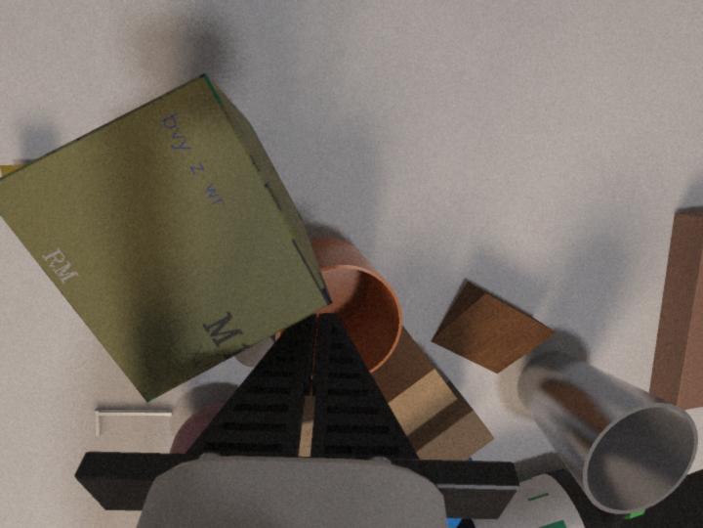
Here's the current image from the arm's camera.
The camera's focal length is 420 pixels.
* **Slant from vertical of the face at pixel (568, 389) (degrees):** 7°
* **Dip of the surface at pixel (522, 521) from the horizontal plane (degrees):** 61°
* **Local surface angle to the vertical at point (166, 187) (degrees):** 90°
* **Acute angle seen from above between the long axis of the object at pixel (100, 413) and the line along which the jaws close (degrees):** 5°
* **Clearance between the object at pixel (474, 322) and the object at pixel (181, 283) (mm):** 138 millimeters
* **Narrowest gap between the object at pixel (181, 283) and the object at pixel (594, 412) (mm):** 216 millimeters
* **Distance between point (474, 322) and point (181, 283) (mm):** 251 millimeters
